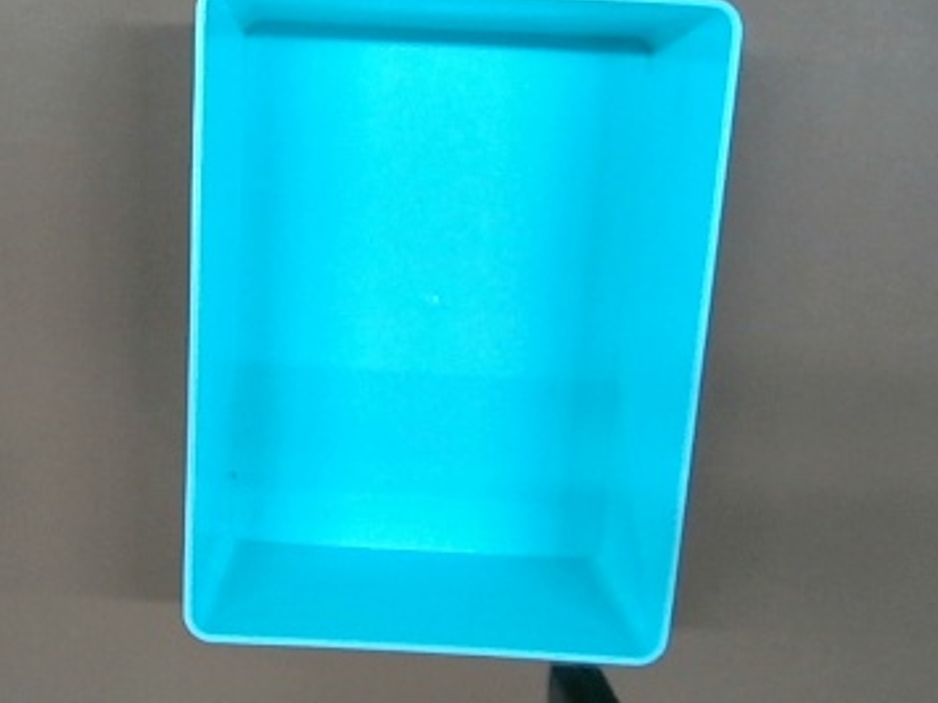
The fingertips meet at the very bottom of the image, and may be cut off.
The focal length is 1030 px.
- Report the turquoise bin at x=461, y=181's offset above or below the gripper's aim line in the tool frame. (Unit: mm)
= up: 84
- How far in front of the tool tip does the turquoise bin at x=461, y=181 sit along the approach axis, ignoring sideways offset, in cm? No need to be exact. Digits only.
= 40
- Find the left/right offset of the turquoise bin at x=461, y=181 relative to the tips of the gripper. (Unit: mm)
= right: 88
